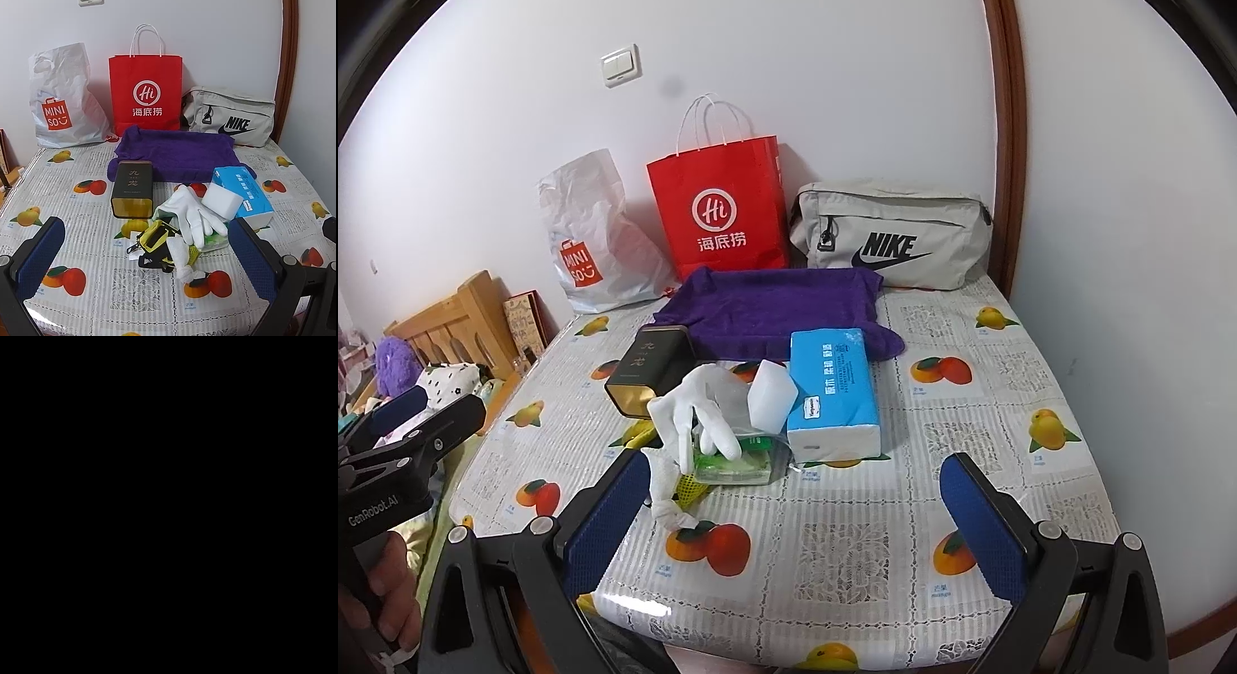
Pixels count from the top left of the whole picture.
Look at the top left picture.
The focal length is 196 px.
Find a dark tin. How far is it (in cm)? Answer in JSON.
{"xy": [132, 193], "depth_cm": 36.4}
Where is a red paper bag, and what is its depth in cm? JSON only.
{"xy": [145, 94], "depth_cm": 59.1}
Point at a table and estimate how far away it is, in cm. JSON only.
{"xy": [93, 259], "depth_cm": 30.7}
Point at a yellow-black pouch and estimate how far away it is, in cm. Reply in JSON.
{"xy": [155, 241], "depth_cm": 32.2}
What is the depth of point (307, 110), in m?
0.57
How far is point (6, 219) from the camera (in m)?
0.35
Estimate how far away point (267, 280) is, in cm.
6.0
